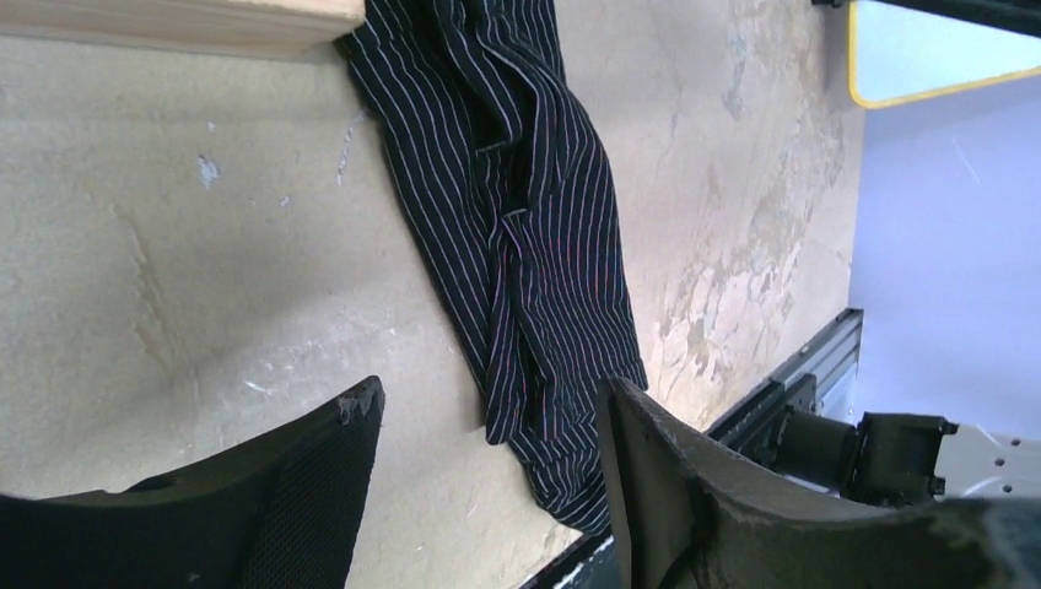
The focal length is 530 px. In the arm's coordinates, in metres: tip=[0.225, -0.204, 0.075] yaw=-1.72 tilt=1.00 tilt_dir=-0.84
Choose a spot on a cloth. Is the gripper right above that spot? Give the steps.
Cloth: pixel (496, 158)
Spot straight below the gripper: (375, 349)
Offset right in the image ≈ 0.048 m
Offset up in the image ≈ 0.073 m
Image right, in the arm's axes = (cos(yaw), sin(yaw)) = (cos(-1.72), sin(-1.72)) = (-0.149, -0.989)
Image up, in the arm's axes = (-sin(yaw), cos(yaw)) = (0.989, -0.149)
Move = offset right · image right + offset up · image up = 0.048 · (-0.149, -0.989) + 0.073 · (0.989, -0.149) = (0.065, -0.058) m
Target = tip + move = (0.225, -0.204) + (0.065, -0.058) = (0.290, -0.262) m
Length of the move = √(0.065² + (-0.058)²) = 0.087 m
Lined up (within 0.02 m)? 0.087 ≥ 0.02, so no
